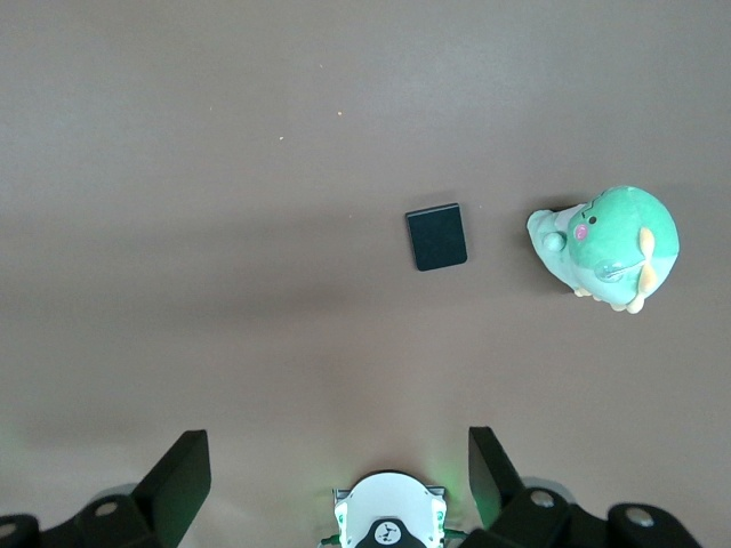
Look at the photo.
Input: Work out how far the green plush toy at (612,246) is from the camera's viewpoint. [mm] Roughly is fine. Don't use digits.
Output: Four hundred thirty-six millimetres.
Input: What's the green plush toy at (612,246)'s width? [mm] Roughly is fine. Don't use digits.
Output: One hundred forty-nine millimetres.
